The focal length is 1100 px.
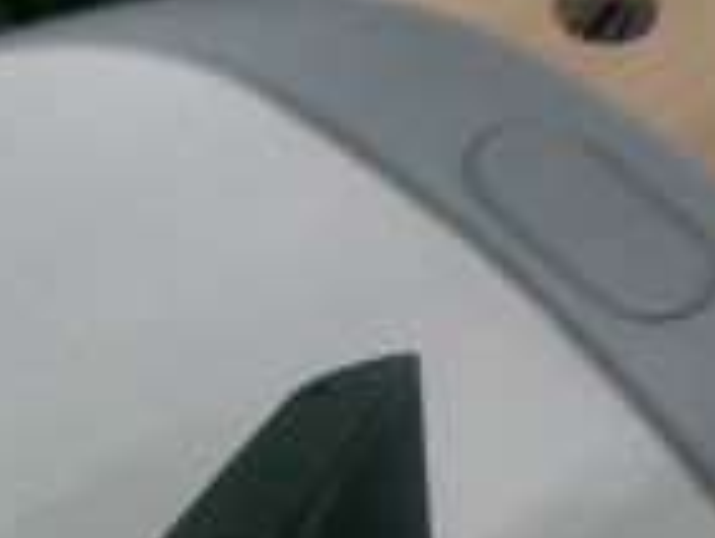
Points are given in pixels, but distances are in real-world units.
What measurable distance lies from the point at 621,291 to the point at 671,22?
0.40 m

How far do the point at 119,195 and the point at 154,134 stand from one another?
11 millimetres

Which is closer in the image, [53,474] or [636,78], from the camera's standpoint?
[53,474]

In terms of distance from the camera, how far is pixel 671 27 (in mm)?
510

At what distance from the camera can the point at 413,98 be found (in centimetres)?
17.2

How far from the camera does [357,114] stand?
170 mm

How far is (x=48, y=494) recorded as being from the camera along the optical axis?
14.0cm

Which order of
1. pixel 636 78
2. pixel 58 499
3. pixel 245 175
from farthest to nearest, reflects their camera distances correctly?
pixel 636 78, pixel 245 175, pixel 58 499

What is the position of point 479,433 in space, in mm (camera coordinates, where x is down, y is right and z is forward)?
(21, 15, 140)

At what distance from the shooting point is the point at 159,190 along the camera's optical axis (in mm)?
162

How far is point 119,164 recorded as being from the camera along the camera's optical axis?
16.4 centimetres

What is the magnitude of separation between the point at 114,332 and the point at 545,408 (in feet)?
0.18

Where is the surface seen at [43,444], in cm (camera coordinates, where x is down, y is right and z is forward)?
(2.1, -3.6, 14.4)

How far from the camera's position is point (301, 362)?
14.7cm

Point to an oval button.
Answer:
(600,210)

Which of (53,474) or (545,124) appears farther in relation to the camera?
(545,124)

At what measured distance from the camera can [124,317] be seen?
0.15 meters
